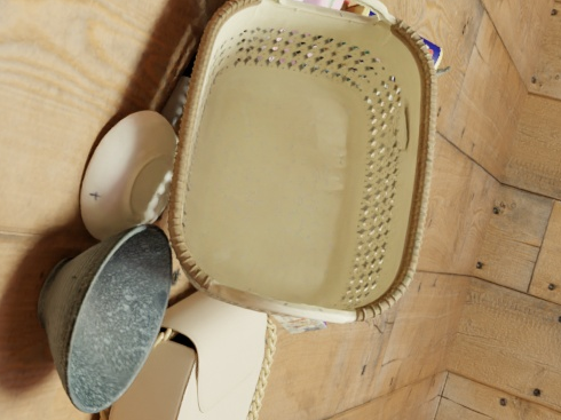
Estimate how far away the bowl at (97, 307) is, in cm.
74.2
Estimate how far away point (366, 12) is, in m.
1.035
